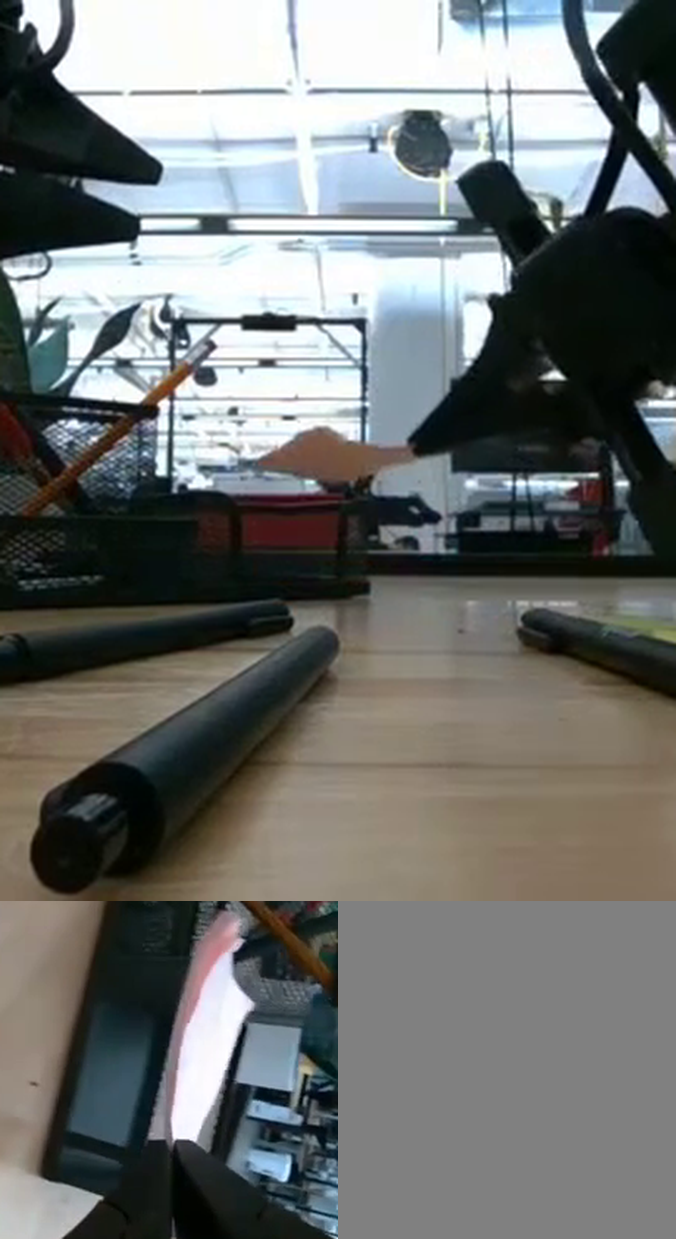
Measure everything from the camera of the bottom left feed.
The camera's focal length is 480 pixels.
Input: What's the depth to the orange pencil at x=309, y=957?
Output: around 23.9cm
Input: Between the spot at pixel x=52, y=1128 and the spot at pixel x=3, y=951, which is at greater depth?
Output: the spot at pixel x=52, y=1128
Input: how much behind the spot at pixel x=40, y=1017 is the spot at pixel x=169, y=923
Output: around 6.1cm
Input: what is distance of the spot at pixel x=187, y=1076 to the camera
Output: around 13.0cm
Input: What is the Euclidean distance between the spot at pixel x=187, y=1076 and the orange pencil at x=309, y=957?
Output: around 13.8cm
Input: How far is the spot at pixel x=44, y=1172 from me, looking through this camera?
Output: around 19.6cm
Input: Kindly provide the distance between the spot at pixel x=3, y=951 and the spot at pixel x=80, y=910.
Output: around 4.9cm
